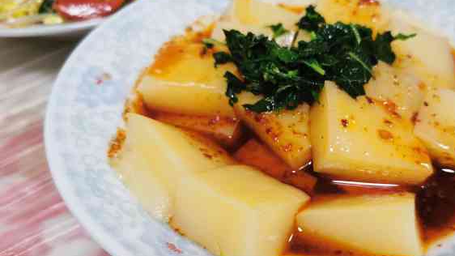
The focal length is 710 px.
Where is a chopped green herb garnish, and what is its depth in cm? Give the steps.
Position in the image: (303, 62)
Edge pixels: (225, 75), (413, 35)
Size in the image = √((413 - 225)² + (75 - 35)²) = 192 px
Physical size ≈ 7.5 cm
Depth = focal length × physical size / size in the image = 710 × 7.5 / 192 = 27.7 cm
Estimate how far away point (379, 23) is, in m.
0.31
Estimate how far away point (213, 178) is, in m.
0.24
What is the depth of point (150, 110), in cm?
28.6
